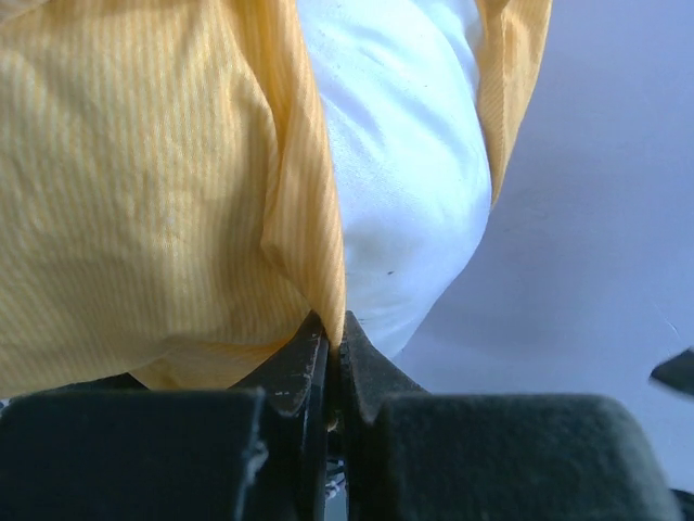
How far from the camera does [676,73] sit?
50.7 cm

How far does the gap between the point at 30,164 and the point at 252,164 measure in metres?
0.063

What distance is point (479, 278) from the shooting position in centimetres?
67.7

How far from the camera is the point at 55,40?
115 mm

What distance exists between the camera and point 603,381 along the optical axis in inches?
25.32

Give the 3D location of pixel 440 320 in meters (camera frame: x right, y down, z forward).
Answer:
(0.174, 0.098, 0.728)

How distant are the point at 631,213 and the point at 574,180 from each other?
3.34 inches

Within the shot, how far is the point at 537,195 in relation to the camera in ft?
1.992

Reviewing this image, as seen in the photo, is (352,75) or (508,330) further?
(508,330)

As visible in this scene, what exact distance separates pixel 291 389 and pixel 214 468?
0.049 metres

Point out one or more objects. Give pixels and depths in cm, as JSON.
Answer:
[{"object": "pillow", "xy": [401, 142], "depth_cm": 17.6}]

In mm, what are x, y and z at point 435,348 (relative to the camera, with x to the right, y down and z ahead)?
(170, 151, 749)

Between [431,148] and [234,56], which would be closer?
[234,56]

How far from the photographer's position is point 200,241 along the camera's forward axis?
0.458 ft

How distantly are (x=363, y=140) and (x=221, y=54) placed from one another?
0.060 m

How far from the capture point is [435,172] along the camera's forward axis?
0.191m

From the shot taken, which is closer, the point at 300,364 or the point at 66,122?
the point at 300,364

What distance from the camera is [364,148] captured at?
0.543 ft
